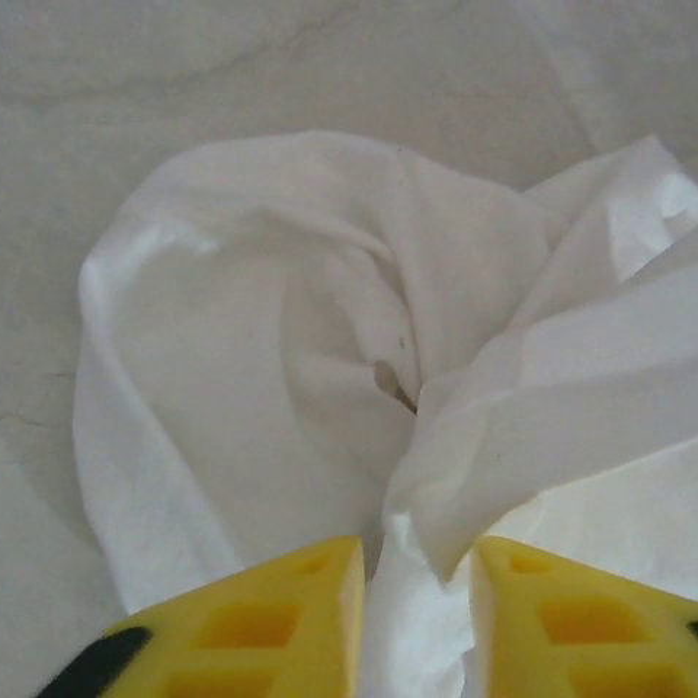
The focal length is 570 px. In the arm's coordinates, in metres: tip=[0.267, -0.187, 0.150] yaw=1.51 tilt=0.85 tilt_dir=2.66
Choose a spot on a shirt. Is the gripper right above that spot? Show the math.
Shirt: at (247, 333)
Spot straight below the gripper: (263, 547)
Error right in the picture ≈ -0.015 m
Error up in the picture ≈ 0.070 m
Picture right, in the arm's axes = (cos(yaw), sin(yaw)) = (cos(1.51), sin(1.51)) = (0.061, 0.998)
Picture up, in the arm's axes = (-sin(yaw), cos(yaw)) = (-0.998, 0.061)
Move = error right × picture right + error up × picture up = -0.015 × (0.061, 0.998) + 0.070 × (-0.998, 0.061) = (-0.071, -0.011) m
New position = tip + move = (0.267, -0.187) + (-0.071, -0.011) = (0.196, -0.198) m
Length of the move = √((-0.071)² + (-0.011)²) = 0.072 m
Lined up (within 0.02 m)? 0.072 ≥ 0.02, so no
